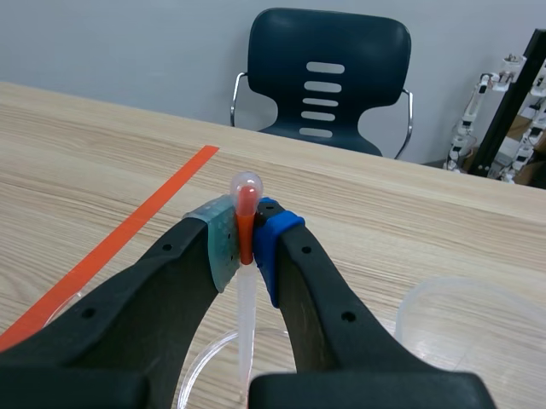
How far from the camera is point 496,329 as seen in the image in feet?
0.779

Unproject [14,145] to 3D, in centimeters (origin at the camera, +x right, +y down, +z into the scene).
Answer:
(-31.2, -6.8, 39.1)

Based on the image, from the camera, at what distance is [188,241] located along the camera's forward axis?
0.286 feet

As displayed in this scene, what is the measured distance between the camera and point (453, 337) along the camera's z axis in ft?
0.753

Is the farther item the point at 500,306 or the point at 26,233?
the point at 26,233

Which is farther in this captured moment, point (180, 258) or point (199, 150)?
point (199, 150)

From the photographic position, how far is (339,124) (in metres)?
1.058

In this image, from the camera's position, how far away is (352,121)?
1.041 meters

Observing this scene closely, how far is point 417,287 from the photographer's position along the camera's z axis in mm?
263

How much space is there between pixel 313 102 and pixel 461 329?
0.876m

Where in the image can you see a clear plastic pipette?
(245, 200)

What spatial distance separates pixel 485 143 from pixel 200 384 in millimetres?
1648

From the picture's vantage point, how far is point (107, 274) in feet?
0.825

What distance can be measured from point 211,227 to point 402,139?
154.1 centimetres

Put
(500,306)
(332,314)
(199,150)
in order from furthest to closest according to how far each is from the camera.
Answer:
1. (199,150)
2. (500,306)
3. (332,314)

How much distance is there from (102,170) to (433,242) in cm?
34.6

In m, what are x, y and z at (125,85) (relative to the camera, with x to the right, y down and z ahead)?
(-0.441, -0.339, 0.959)

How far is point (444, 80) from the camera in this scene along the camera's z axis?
136.5cm
